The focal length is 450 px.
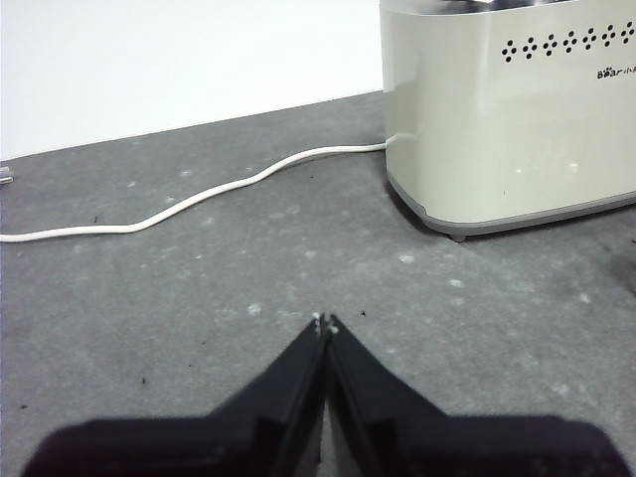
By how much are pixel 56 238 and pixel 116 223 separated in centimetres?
5.8

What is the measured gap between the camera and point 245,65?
2.358 feet

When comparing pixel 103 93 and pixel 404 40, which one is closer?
pixel 404 40

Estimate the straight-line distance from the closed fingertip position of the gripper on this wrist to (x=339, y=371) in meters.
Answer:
0.036

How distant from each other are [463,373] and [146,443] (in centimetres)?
23.6

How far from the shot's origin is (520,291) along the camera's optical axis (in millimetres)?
312

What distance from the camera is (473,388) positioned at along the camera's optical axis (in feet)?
0.823

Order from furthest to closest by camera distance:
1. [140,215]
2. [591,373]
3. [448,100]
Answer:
[140,215] → [448,100] → [591,373]

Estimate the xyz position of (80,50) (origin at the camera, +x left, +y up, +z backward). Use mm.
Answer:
(348, 269, -644)

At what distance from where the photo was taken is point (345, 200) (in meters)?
0.456

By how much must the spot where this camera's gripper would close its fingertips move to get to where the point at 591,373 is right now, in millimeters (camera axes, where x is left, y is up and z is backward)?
(-147, -47, -118)

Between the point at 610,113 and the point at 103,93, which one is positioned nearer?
the point at 610,113

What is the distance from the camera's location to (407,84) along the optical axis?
1.108ft

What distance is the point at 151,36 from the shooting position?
662 millimetres

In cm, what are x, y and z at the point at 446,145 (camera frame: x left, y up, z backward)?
(-8.6, 6.7, -32.2)

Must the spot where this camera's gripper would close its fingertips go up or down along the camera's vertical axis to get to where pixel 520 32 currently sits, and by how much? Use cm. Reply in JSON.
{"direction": "up", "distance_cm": 15.3}

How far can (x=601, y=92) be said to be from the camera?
306 millimetres

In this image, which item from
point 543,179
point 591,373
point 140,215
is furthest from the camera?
point 140,215

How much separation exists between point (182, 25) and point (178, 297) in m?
0.487

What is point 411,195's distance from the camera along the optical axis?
382 millimetres

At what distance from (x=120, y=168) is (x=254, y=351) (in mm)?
419

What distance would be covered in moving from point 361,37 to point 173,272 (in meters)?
0.551

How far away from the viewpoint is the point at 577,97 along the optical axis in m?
0.304

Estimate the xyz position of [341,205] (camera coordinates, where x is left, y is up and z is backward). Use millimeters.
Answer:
(-16, 34, -448)

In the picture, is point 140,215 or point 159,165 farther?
point 159,165

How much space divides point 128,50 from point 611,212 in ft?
2.130

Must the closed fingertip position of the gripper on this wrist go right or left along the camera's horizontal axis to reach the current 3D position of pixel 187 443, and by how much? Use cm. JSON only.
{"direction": "left", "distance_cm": 1.6}
